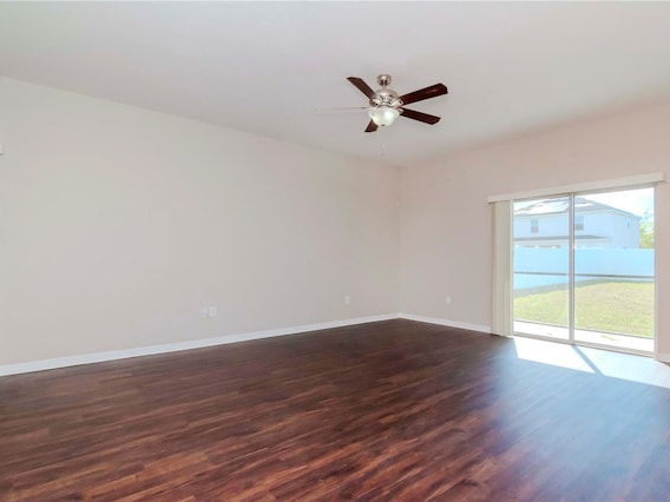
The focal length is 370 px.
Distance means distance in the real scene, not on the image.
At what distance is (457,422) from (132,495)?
2.02 meters

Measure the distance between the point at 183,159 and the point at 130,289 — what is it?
1719 mm

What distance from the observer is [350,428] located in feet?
8.27

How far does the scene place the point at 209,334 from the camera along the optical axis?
4.89 m

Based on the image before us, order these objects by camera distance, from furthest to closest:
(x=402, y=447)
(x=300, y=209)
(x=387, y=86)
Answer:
(x=300, y=209) > (x=387, y=86) > (x=402, y=447)

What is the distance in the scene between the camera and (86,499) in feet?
5.88

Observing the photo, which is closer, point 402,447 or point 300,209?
point 402,447

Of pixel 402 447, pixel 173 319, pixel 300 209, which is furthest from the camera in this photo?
pixel 300 209

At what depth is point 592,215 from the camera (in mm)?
4793

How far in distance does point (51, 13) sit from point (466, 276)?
5.78 metres

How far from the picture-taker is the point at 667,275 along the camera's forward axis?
4.09m

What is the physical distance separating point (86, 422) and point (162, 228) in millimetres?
2453

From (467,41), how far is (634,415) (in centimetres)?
314

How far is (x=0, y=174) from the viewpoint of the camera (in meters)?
3.63

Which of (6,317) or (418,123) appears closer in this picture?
(6,317)

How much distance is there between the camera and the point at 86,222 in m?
4.07

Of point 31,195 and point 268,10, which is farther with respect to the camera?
point 31,195

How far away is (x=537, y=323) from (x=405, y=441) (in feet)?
13.1

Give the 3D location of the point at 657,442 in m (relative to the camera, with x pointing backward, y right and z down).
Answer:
(-2.31, 2.06, 1.22)

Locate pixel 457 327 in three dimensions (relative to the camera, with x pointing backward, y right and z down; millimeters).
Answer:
(-6081, 2034, 1268)

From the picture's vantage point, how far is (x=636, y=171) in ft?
14.1

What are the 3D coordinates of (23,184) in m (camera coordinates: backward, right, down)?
(-3.74, -3.13, -0.67)

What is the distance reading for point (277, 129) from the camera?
16.5 feet
